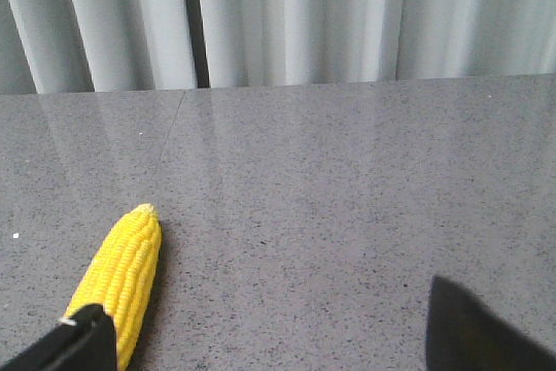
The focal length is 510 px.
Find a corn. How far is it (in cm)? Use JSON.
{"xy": [117, 280], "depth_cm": 35.3}
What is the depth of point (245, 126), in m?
0.641
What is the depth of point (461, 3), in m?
0.685
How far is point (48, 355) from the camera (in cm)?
8.9
